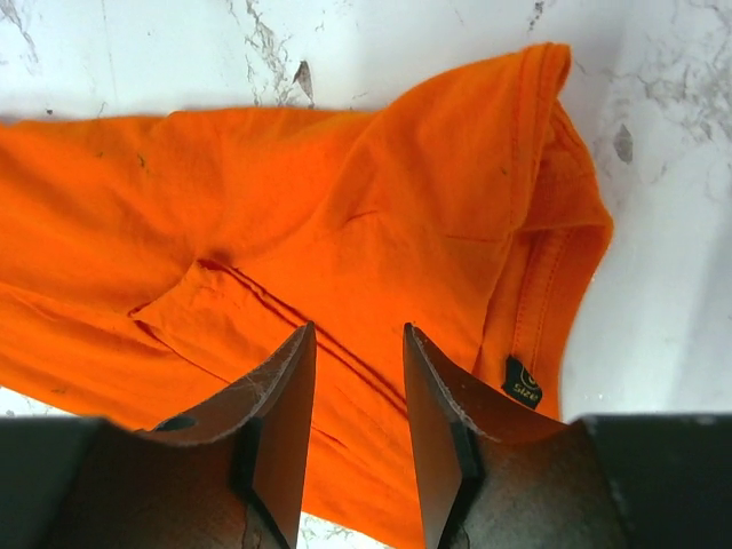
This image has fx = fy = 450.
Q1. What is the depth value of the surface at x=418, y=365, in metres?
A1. 0.113m

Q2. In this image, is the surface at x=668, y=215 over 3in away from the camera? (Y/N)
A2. Y

